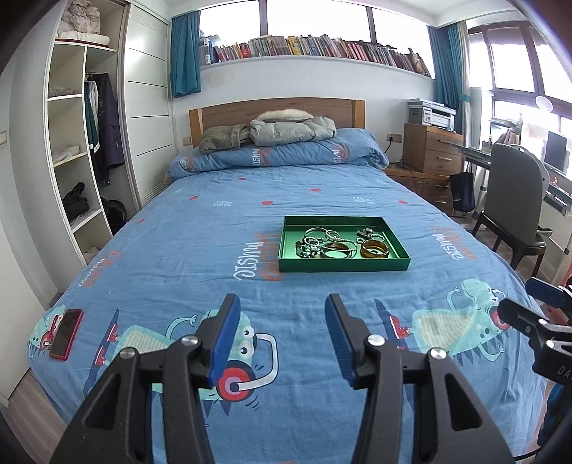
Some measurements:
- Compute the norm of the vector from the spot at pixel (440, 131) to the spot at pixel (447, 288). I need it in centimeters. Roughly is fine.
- 175 cm
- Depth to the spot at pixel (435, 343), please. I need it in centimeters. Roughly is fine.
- 28 cm
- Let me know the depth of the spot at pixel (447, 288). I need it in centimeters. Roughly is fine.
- 38 cm
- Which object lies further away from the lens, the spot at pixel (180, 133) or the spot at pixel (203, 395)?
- The spot at pixel (180, 133)
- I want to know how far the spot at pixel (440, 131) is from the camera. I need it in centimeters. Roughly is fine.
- 136 cm
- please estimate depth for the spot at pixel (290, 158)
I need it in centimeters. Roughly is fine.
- 138 cm
